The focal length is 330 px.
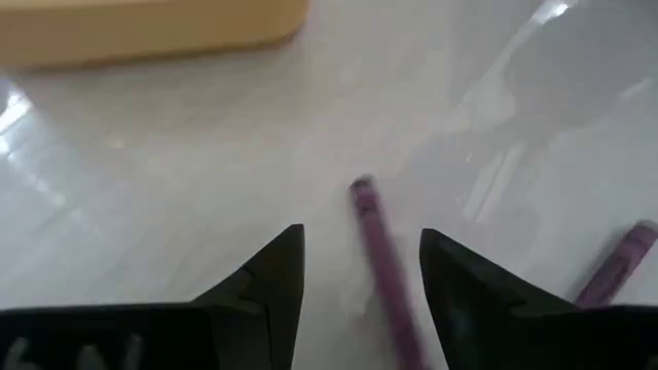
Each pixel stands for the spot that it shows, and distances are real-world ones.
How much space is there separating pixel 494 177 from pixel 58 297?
171mm

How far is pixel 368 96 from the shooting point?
0.154 meters

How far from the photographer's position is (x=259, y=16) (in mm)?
133

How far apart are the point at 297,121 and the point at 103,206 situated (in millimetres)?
82

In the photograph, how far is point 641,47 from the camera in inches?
7.58

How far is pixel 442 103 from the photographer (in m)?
0.157

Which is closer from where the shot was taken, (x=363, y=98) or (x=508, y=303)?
(x=508, y=303)

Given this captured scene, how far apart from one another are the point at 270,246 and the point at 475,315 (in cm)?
5.0

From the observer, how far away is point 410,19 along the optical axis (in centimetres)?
17.6

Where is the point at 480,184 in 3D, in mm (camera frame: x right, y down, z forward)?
(65, -1, 143)

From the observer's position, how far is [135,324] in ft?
0.113

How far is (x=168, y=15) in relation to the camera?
0.120 meters

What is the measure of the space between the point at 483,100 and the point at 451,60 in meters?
0.027

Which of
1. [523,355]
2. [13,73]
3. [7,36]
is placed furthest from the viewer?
[13,73]

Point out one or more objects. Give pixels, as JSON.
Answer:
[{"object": "purple crayon", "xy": [379, 252]}]

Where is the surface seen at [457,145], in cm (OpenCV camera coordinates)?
(5.7, -1.9, 14.9)

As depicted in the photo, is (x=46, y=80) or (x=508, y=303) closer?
(x=508, y=303)

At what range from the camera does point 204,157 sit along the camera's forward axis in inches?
5.31
